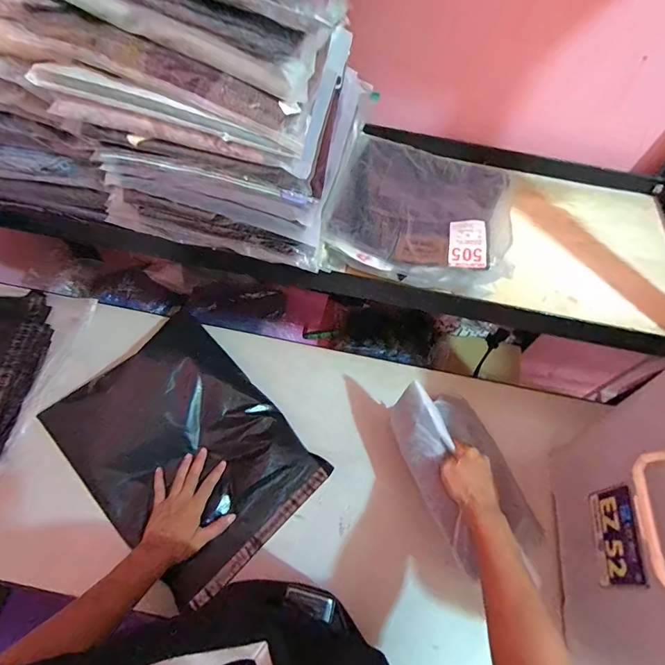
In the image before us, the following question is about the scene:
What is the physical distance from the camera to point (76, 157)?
0.51 metres

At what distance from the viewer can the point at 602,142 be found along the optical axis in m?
0.77

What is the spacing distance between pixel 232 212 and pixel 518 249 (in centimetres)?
49.4

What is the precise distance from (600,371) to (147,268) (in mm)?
1559

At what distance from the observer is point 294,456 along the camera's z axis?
62.7 centimetres

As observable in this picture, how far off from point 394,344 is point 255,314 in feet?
1.47

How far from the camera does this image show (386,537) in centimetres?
58.1

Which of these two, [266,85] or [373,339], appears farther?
[373,339]

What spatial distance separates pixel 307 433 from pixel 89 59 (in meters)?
0.54

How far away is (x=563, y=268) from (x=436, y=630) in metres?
0.60

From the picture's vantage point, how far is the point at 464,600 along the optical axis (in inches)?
21.35

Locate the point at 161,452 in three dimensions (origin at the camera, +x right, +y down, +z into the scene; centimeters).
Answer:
(-27.3, 19.2, 62.4)

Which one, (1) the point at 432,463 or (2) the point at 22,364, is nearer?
(1) the point at 432,463

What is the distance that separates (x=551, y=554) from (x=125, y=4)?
858 mm

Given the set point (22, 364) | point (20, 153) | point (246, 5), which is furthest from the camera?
point (22, 364)

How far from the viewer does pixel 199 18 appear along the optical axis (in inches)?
14.05

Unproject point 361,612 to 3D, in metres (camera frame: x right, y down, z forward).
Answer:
(0.039, 0.383, 0.534)

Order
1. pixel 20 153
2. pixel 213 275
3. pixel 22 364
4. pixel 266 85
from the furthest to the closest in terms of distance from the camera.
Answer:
pixel 213 275 > pixel 22 364 > pixel 20 153 > pixel 266 85

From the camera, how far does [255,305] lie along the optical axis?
4.003ft

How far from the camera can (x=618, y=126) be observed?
2.441 ft

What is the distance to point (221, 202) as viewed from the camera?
1.649 ft

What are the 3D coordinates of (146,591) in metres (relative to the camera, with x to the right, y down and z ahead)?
(-0.229, 0.318, 0.481)

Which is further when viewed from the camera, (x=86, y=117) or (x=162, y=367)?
(x=162, y=367)
